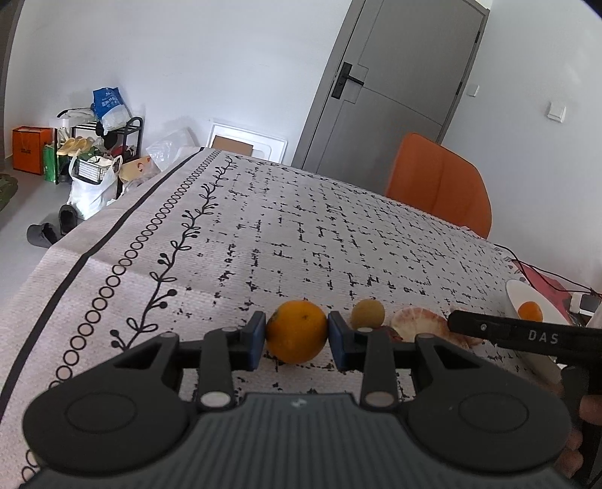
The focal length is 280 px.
Distance (the small yellow-brown fruit at (368, 312), the grey door at (394, 90)) ... 168.0 centimetres
estimated 3D distance, the rack at (139, 130) to the surface at (157, 333) ... 176.8 centimetres
spatial distance the surface at (489, 286) to the patterned tablecloth at (301, 240) ... 31.3 centimetres
spatial distance the surface at (499, 213) to the round orange at (296, 329) ... 134.4 centimetres
the surface at (136, 121) ↔ the surface at (164, 90) distance ... 26.5 centimetres
lens-to-rack at (139, 130) distance ... 142.7 centimetres
farther from camera (the grey door at (394, 90) vs the patterned tablecloth at (301, 240)) ... the grey door
Distance (the surface at (332, 126), the surface at (348, 340)) ... 165.0 centimetres
